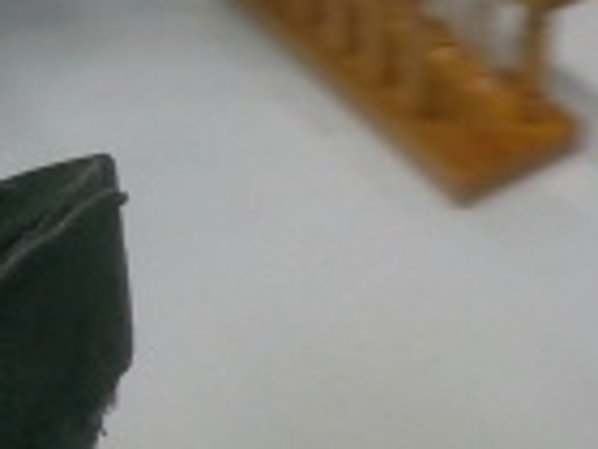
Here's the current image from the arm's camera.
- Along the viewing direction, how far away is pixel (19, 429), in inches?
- 3.1 in
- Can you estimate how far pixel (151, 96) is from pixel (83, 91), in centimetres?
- 3.1 cm
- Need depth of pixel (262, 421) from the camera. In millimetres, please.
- 302 mm
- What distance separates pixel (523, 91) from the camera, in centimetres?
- 37.1 cm
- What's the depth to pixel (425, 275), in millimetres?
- 341 mm
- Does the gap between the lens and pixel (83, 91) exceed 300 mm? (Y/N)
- Y
